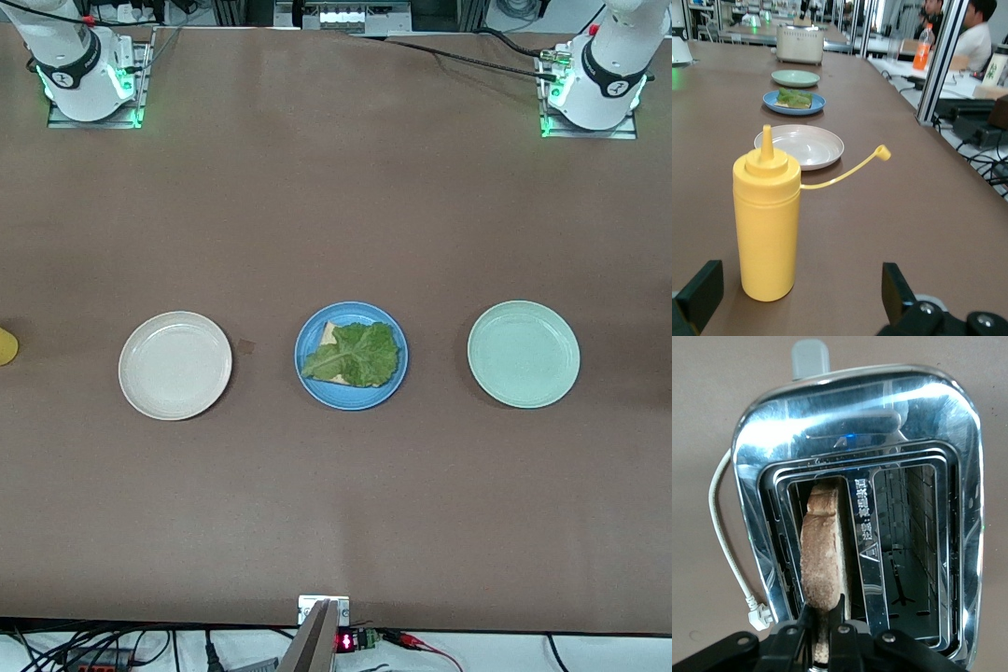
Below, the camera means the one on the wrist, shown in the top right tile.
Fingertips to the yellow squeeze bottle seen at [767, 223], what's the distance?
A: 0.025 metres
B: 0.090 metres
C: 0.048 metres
B

